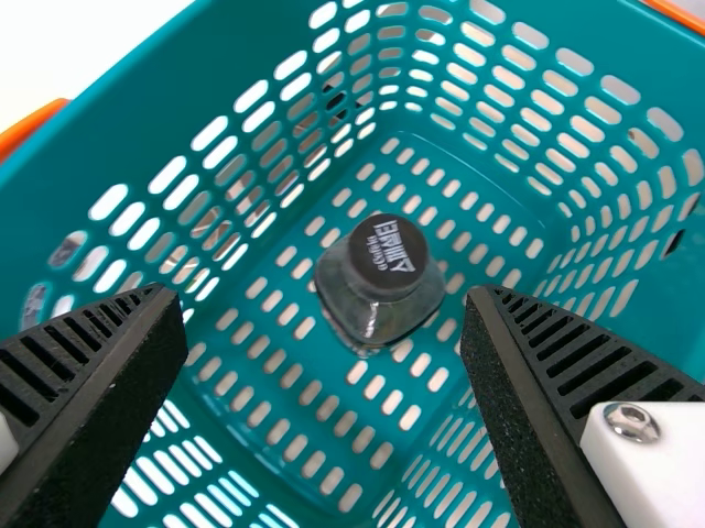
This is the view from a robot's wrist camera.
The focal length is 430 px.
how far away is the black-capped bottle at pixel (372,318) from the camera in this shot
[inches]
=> About 9 inches from the camera.
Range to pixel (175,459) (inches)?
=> Roughly 10 inches.
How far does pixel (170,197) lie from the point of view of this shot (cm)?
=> 25 centimeters or so.
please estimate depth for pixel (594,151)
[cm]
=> Approximately 31 centimeters.
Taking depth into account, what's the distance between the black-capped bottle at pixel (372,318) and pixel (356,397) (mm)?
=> They're about 140 millimeters apart.
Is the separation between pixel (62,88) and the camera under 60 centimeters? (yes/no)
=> yes
